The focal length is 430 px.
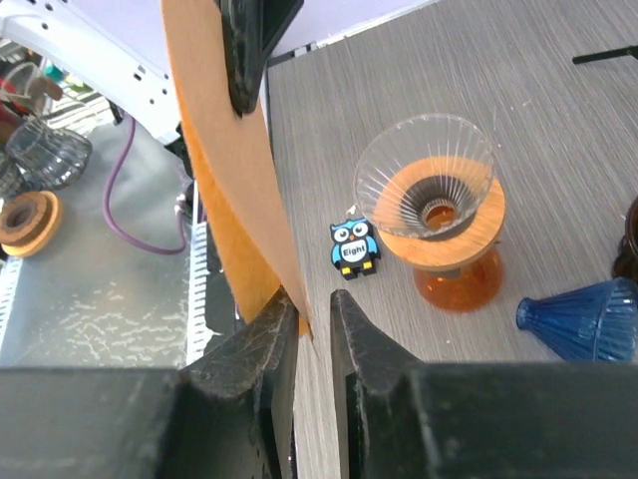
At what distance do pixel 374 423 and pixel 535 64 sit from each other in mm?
609

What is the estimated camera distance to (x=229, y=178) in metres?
0.112

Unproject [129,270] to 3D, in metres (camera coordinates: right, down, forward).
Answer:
(-0.276, 0.046, 0.627)

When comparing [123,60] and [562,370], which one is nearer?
[562,370]

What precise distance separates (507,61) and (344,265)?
13.64 inches

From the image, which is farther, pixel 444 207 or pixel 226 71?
pixel 444 207

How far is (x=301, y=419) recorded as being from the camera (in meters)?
0.446

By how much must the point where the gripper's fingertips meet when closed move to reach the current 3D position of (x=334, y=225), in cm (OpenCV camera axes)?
(2.1, -3.7, 36.9)

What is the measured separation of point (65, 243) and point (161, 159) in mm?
210

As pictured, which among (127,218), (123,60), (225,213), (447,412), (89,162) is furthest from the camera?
(89,162)

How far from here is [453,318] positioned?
1.435ft

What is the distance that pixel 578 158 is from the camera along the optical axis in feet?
1.528

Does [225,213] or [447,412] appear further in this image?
[225,213]

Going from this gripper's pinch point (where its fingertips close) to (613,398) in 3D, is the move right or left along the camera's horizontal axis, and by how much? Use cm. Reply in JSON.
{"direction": "right", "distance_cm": 2.5}

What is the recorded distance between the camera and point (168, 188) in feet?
2.230

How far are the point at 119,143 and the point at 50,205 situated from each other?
0.159 m

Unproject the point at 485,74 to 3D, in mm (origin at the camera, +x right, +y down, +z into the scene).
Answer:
(218, -216, 561)

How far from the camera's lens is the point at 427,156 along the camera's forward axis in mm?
329

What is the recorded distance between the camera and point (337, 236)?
509 millimetres

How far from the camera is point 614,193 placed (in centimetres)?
43.6

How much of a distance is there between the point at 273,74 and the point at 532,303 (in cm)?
54.0

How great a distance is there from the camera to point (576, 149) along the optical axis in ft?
1.548

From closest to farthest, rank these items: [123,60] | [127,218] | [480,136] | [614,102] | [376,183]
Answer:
[480,136] < [376,183] < [123,60] < [614,102] < [127,218]

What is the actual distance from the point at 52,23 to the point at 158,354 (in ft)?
1.234

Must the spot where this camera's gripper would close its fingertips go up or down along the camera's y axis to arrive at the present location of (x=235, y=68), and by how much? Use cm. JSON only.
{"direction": "up", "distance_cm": 6.8}

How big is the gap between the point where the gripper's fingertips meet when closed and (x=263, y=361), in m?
0.066

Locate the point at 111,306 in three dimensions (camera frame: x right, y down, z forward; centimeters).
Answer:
(-29.3, 9.5, 60.7)
